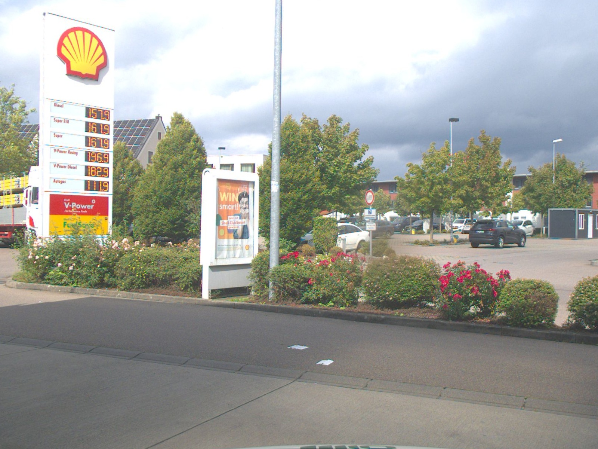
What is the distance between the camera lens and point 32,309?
37.4 ft

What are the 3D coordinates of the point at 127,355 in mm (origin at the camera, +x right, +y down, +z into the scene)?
(-2100, 1527, 7461)

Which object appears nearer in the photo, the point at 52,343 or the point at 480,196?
the point at 52,343

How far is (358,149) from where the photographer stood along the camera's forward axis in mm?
31314

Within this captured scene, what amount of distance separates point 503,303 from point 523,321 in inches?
21.6

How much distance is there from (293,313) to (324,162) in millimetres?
18960

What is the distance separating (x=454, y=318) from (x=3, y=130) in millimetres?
63325

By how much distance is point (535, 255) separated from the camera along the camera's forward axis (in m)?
28.3

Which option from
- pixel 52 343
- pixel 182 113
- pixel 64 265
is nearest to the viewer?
pixel 52 343

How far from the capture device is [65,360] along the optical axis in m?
7.25

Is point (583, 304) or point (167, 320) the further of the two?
point (167, 320)

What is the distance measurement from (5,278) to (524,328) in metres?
16.0

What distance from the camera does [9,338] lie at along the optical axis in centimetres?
857

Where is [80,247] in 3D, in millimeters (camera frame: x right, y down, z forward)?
(-5256, 519, 14727)

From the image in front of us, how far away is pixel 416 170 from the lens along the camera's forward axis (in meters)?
40.1

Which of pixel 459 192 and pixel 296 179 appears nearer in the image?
pixel 296 179

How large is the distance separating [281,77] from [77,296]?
633 centimetres

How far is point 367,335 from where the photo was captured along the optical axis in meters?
8.56

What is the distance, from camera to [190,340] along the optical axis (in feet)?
27.0

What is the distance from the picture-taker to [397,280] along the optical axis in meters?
10.2

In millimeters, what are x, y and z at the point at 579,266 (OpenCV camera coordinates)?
(10504, 1500, 22276)

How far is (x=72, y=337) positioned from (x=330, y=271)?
5010 mm

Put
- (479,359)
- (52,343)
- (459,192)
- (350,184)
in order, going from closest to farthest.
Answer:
(479,359) < (52,343) < (350,184) < (459,192)
